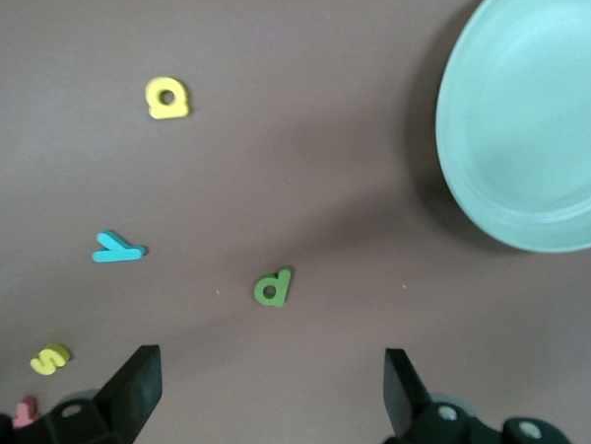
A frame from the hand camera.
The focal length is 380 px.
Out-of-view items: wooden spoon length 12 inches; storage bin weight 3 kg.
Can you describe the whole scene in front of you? A plain grey-brown surface holds scattered small letter shapes in yellow, blue and green, with a pinkish-red piece partly hidden at the lower left. A round mint-green plate is cut off by the right edge at the top. My two black gripper fingers reach in from the bottom.
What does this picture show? It shows a few small colourful letter shapes and part of a mint-green plate on a plain grey-brown surface, with dark gripper fingers at the bottom edge.
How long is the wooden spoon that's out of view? 12 inches
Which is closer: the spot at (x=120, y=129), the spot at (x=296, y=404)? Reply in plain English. Of the spot at (x=120, y=129) and the spot at (x=296, y=404), the camera is closer to the spot at (x=120, y=129).
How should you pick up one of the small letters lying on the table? Close your fingers gently around its edges from above, keeping low because it is thin and flat.
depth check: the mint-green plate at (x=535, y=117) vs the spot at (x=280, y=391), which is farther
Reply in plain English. Of the mint-green plate at (x=535, y=117) and the spot at (x=280, y=391), the camera is farther from the spot at (x=280, y=391).
